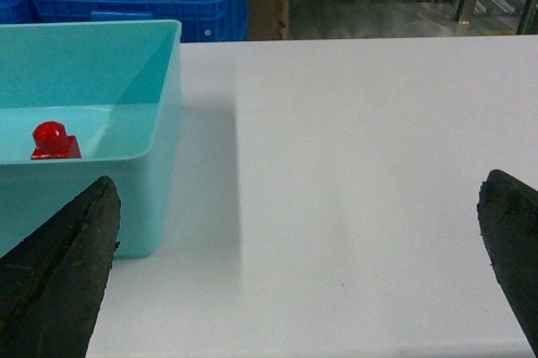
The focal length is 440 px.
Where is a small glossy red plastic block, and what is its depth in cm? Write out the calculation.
Location: (54, 144)
Edge pixels: (34, 140), (76, 140)
Span in pixels = 76 - 34 = 42 px
Actual span ≈ 3.4 cm
Distance from the camera = focal length * actual span / span in pixels = 440 * 3.4 / 42 = 35.6 cm
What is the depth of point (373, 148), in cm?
44.7
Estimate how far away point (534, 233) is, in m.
0.08
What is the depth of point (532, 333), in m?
0.09
